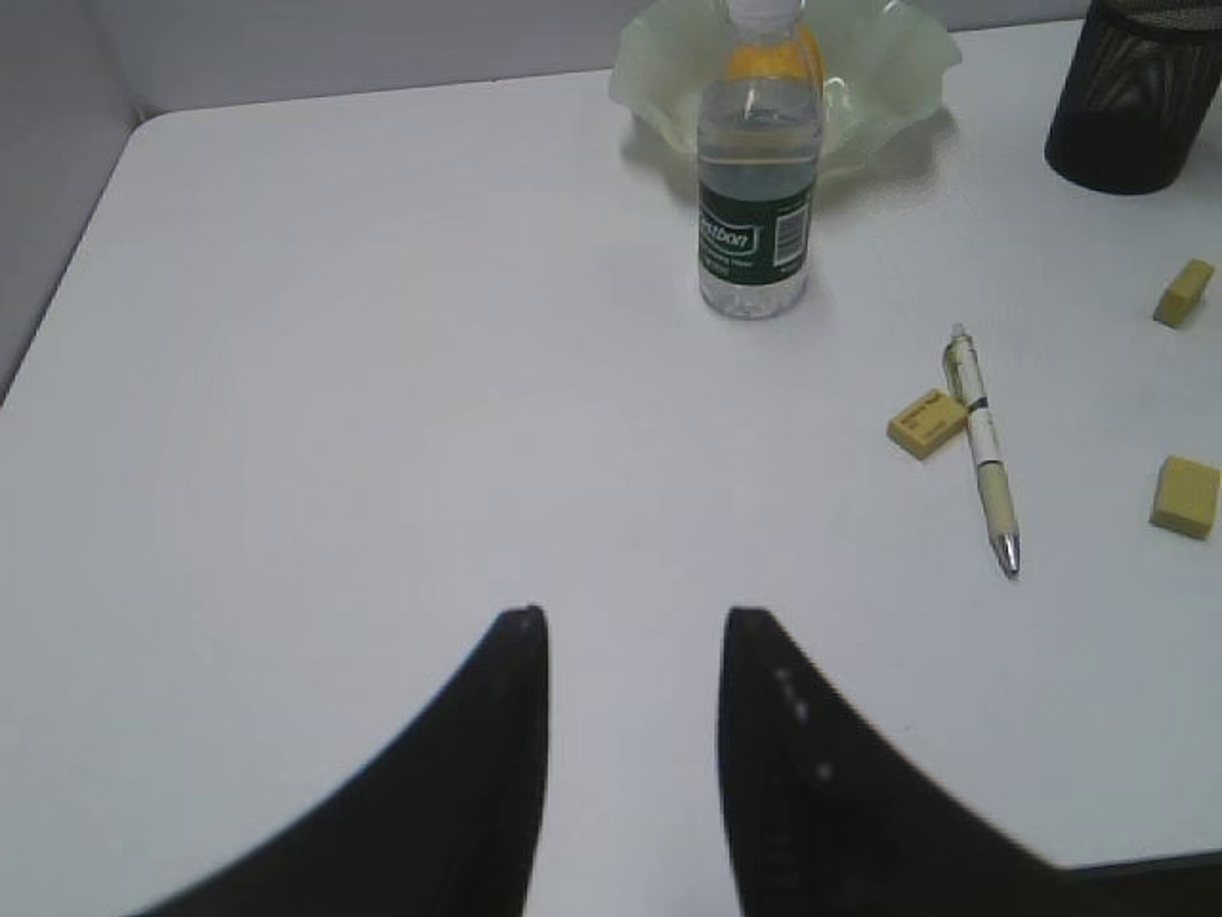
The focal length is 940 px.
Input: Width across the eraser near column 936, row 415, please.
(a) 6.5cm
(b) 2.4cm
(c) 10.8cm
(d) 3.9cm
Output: b
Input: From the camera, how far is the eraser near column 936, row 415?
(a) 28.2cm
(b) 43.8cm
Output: b
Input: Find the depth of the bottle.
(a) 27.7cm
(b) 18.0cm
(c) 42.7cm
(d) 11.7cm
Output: c
